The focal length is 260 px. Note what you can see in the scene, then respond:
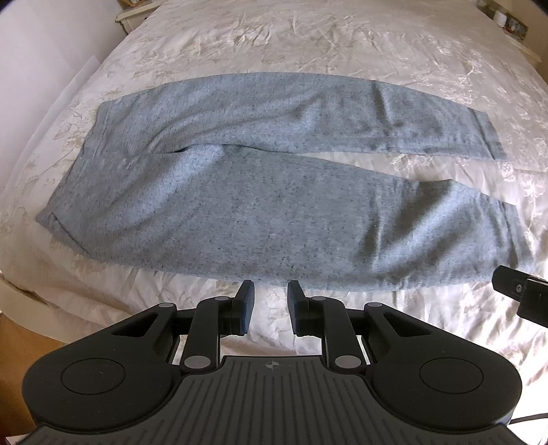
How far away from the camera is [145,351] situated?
0.197 feet

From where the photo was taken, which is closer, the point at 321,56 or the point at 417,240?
the point at 417,240

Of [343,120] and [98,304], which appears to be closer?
[98,304]

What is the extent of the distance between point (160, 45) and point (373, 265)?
2.490 ft

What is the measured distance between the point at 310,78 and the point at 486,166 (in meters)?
0.358

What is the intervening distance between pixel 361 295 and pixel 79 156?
1.834 feet

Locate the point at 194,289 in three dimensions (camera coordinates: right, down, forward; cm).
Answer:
(-8.7, 6.6, 26.9)

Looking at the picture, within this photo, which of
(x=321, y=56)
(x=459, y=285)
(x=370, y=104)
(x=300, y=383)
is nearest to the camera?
(x=300, y=383)

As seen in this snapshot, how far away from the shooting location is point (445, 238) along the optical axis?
26.3 cm

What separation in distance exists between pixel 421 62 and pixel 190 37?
0.604 meters

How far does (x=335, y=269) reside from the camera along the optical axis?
0.876ft

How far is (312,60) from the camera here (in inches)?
16.88

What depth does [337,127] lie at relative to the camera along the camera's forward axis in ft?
1.165

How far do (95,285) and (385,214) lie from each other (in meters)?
0.392

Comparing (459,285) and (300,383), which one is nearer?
(300,383)

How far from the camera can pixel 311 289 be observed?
0.853 ft

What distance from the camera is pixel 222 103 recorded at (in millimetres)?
398

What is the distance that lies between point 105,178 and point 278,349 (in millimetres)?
375

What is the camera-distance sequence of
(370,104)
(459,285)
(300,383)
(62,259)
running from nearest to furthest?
(300,383)
(459,285)
(62,259)
(370,104)

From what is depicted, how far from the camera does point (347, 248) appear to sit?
27.8cm

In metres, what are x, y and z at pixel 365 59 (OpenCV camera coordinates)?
(0.196, -0.358, 0.420)

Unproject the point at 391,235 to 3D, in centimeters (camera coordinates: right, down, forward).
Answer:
(14.0, 0.7, 27.5)

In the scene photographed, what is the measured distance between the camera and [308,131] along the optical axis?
35.7cm
